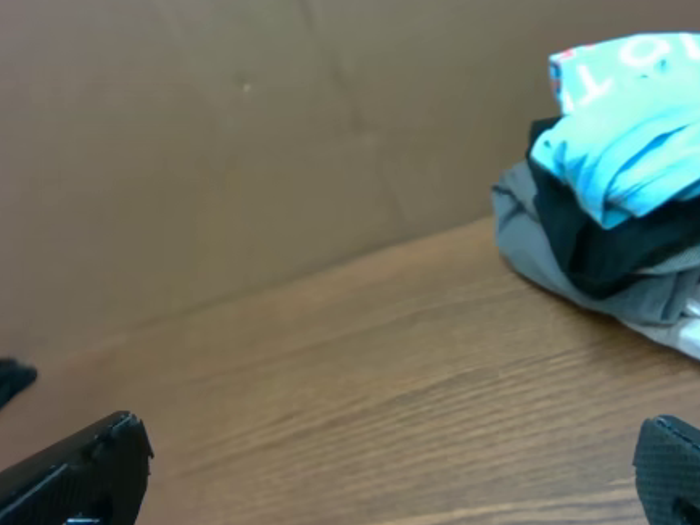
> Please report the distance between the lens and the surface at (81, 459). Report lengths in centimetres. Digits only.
7.9
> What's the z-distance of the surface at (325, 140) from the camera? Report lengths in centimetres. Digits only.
61.9
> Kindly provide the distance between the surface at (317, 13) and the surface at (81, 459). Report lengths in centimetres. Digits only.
55.0
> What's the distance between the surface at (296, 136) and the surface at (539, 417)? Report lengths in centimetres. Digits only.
41.7
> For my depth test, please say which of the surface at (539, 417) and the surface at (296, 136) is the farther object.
surface at (296, 136)
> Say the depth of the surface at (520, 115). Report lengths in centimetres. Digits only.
57.5
